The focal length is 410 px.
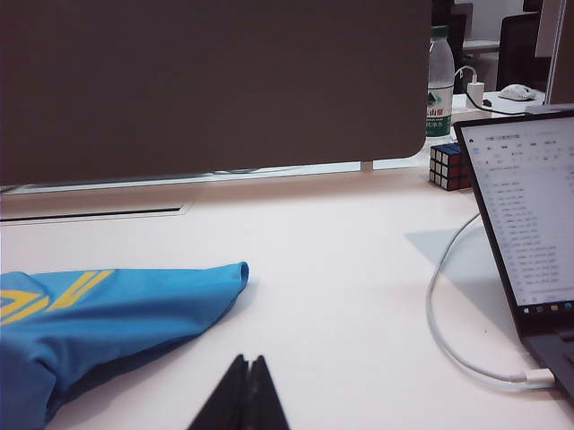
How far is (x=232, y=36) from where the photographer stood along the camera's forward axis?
639 millimetres

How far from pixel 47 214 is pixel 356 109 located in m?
0.552

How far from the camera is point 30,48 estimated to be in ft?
2.142

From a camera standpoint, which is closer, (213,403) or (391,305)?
(213,403)

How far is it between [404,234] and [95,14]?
0.565 meters

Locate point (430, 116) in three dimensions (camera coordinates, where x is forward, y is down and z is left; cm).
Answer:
(81.2, -19.2, -27.4)

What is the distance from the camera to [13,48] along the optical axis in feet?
2.140

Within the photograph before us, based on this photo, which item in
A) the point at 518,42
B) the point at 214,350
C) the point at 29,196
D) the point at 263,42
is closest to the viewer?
the point at 214,350

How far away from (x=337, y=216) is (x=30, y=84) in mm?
554

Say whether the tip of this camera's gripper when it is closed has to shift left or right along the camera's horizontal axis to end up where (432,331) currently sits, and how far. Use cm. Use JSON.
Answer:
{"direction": "right", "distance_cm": 13.0}

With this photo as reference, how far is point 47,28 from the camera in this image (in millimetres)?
638

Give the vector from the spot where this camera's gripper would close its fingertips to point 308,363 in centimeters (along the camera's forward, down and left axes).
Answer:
(23.7, 8.5, -2.3)

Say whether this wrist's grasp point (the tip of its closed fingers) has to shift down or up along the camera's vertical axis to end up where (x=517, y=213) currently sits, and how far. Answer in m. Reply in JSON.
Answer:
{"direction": "up", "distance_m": 0.037}

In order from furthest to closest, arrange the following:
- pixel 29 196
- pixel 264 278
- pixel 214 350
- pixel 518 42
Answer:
pixel 518 42, pixel 29 196, pixel 264 278, pixel 214 350

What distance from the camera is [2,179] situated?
773mm

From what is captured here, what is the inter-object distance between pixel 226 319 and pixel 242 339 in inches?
1.43

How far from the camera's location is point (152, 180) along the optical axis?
0.812m

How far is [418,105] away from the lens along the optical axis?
2.259 feet

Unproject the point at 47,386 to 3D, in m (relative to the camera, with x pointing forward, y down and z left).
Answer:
(0.281, 0.119, 0.168)

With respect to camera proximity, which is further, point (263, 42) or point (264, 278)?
point (263, 42)

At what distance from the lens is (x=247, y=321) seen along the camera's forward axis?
1.273ft

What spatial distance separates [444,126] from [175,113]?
1.708 ft

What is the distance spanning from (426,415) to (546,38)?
2.166ft

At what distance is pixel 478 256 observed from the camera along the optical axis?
45.7 cm

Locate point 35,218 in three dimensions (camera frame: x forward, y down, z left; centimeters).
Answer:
(68.4, 0.7, 42.8)

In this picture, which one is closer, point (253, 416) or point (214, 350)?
point (253, 416)

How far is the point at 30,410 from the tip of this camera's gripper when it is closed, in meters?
0.270
